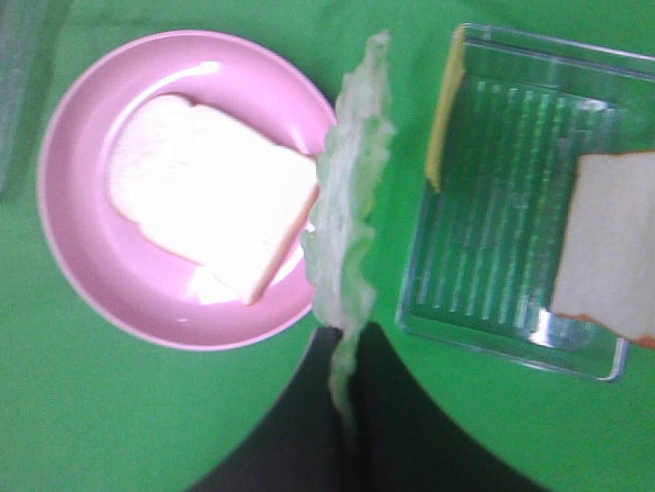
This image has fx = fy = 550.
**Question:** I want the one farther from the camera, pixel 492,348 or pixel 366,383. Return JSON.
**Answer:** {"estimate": "pixel 492,348"}

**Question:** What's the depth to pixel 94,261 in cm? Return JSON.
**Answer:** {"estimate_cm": 37.5}

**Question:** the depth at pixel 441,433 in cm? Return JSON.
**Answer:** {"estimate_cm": 7.7}

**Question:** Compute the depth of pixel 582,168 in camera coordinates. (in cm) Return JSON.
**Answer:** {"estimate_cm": 36.1}

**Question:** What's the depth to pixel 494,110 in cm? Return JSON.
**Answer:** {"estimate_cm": 37.1}

